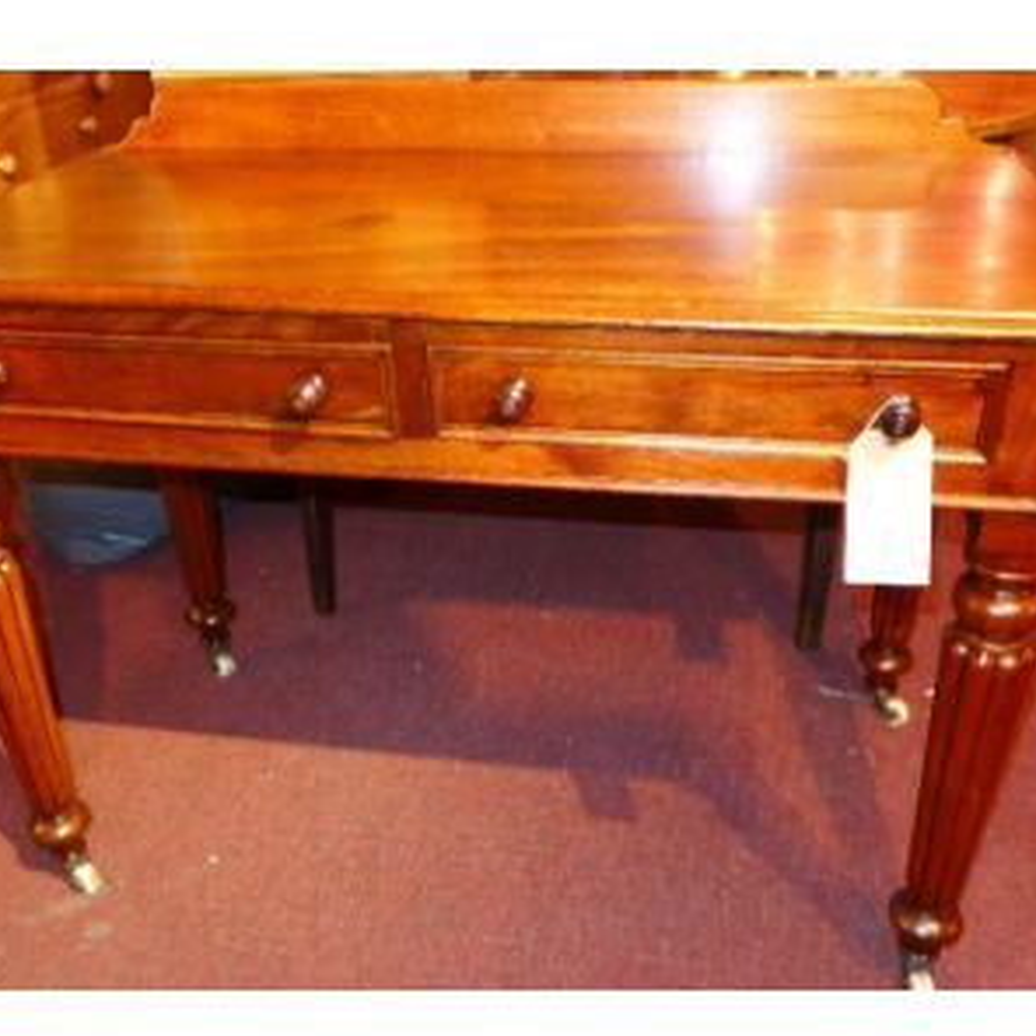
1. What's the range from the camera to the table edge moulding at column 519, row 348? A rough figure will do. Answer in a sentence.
Relative to the camera, the table edge moulding at column 519, row 348 sits at a depth of 1.2 metres.
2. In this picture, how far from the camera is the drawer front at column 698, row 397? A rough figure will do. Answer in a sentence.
The distance from the camera to the drawer front at column 698, row 397 is 1.2 metres.
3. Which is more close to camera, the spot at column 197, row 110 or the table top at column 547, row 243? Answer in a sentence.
Depth-wise, of the spot at column 197, row 110 and the table top at column 547, row 243, the nearer is the table top at column 547, row 243.
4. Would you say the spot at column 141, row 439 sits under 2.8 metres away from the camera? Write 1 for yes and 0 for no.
1
